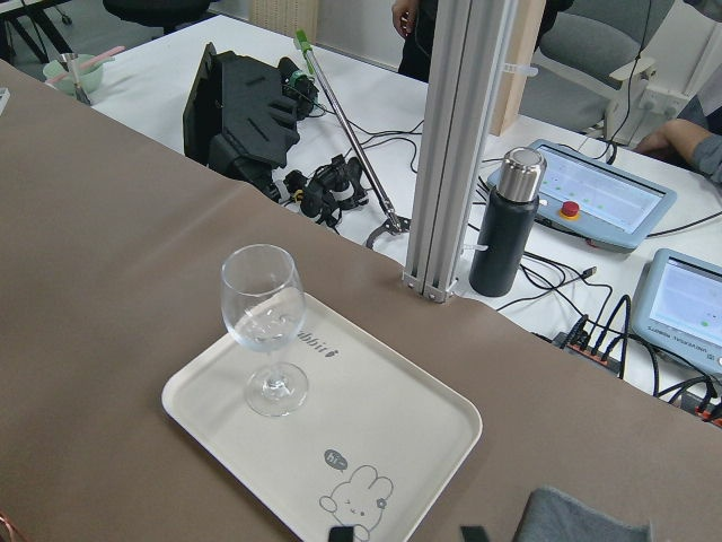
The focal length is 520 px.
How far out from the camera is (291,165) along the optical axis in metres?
1.083

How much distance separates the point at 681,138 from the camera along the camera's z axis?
1.157 meters

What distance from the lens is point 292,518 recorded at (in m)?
0.494

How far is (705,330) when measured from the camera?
0.763m

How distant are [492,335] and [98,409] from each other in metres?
0.463

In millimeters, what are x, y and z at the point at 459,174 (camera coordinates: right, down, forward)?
(101, -99, 544)

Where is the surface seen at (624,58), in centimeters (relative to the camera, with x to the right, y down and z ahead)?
(97.3, -78.5, 193.4)

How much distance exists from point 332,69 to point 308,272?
2.827ft

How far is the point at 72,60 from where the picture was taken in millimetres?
1165

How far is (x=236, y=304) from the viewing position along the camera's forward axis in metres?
0.443

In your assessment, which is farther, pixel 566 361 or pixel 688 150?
pixel 688 150

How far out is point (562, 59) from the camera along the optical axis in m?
2.141

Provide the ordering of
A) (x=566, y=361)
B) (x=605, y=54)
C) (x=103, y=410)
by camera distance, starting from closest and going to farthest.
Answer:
1. (x=103, y=410)
2. (x=566, y=361)
3. (x=605, y=54)

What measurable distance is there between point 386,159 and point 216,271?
0.516 meters

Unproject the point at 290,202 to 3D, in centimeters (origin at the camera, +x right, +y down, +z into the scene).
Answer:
(-13.6, -12.6, 98.4)

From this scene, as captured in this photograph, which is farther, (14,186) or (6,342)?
(14,186)

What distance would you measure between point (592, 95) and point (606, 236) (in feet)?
4.555

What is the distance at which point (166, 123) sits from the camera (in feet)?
3.860

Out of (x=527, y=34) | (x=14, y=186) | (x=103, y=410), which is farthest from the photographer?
(x=527, y=34)

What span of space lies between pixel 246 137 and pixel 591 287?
63.8 cm

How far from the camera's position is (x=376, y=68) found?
55.31 inches

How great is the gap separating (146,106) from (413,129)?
24.84 inches

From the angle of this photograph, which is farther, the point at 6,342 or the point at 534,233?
the point at 534,233
